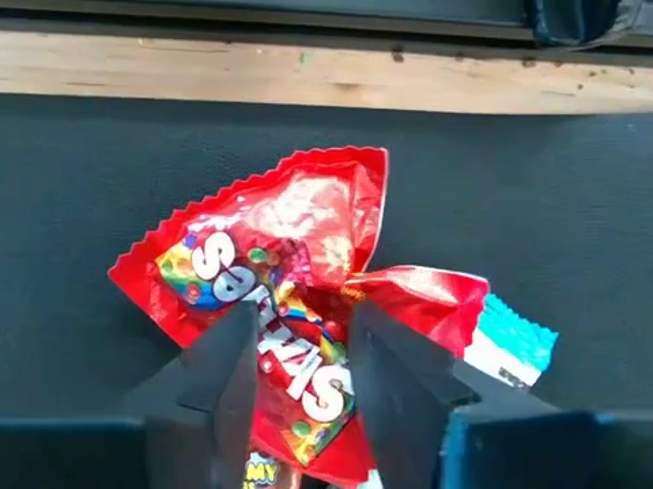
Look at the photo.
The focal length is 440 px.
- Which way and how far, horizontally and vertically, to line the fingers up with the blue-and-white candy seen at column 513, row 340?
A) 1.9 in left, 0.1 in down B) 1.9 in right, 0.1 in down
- B
